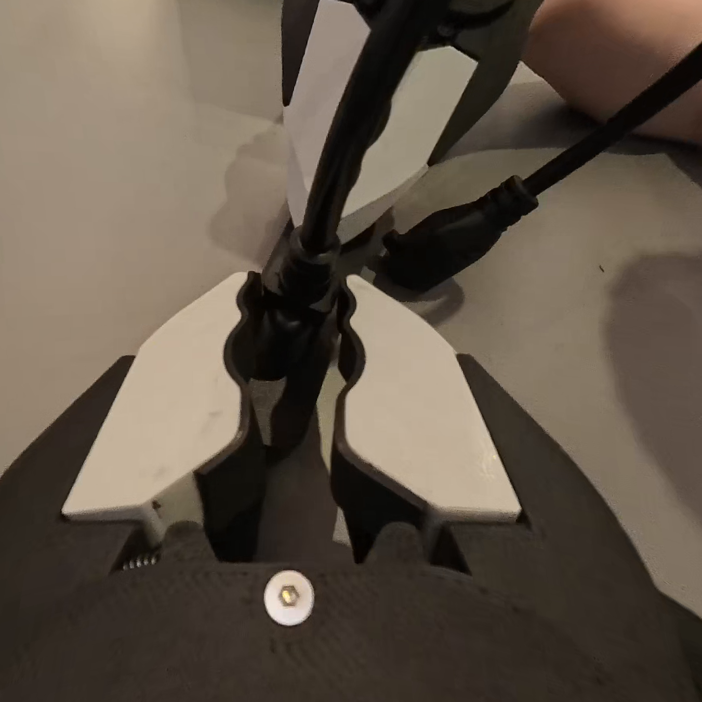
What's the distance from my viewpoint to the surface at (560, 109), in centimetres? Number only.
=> 34
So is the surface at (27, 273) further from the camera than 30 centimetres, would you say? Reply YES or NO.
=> NO
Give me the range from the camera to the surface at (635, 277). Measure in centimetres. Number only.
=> 27
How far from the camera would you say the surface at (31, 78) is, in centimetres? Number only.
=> 19
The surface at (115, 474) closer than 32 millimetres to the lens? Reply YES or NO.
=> NO
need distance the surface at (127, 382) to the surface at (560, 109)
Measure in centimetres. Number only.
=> 39
